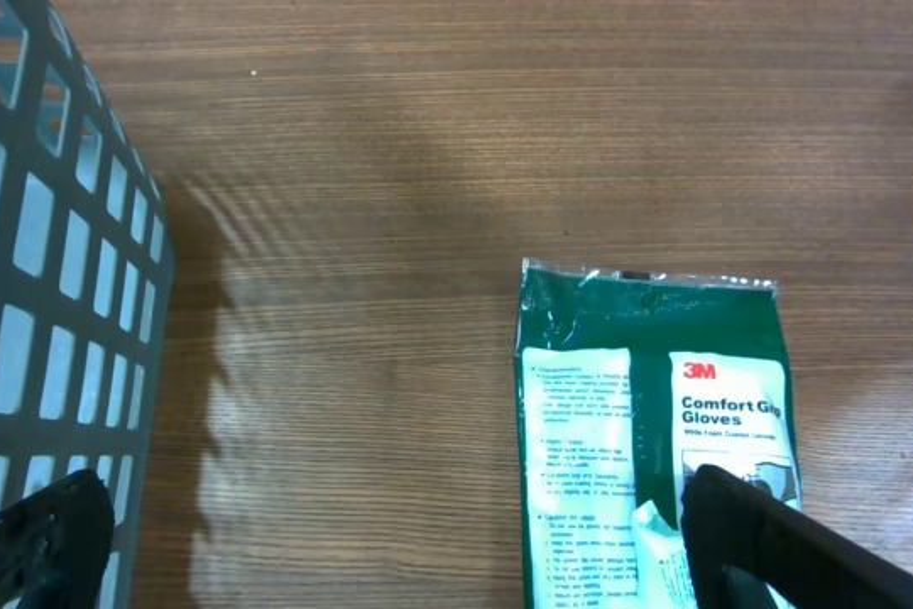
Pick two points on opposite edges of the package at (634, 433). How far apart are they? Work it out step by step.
Actual size ≈ 12.8 cm
Edge pixels: (520, 435), (792, 431)
Size in the image = sqrt((792 - 520)^2 + (435 - 431)^2) = 272 px
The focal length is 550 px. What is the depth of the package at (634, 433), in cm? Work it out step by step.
Depth = focal length * actual size / size in the image = 550 * 12.8 / 272 = 25.9 cm
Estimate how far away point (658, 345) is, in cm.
26.8
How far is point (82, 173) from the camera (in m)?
0.19
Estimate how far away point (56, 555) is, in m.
0.07
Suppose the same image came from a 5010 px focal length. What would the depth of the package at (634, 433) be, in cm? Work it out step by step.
Depth = focal length * actual size / size in the image = 5010 * 12.8 / 272 = 235.8 cm
